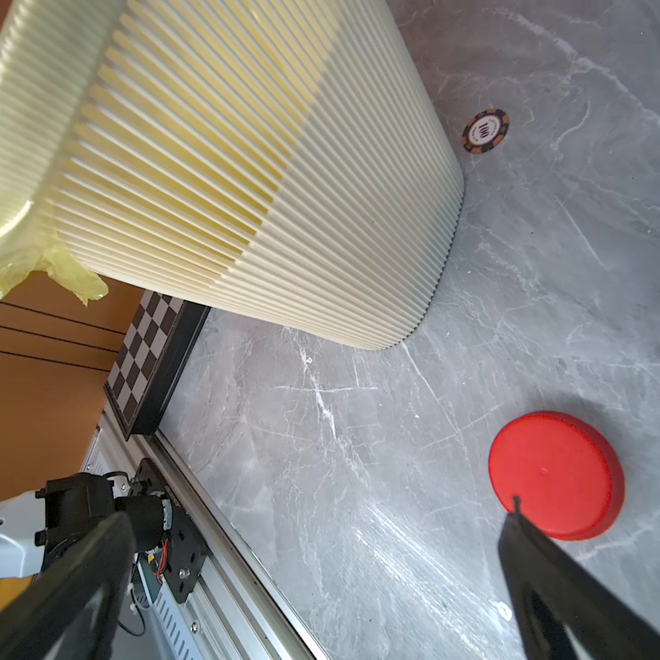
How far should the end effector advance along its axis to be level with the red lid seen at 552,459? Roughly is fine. 102 millimetres.
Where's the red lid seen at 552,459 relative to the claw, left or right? Right.
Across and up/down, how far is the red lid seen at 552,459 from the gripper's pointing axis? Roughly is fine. Right 140 millimetres, down 79 millimetres.
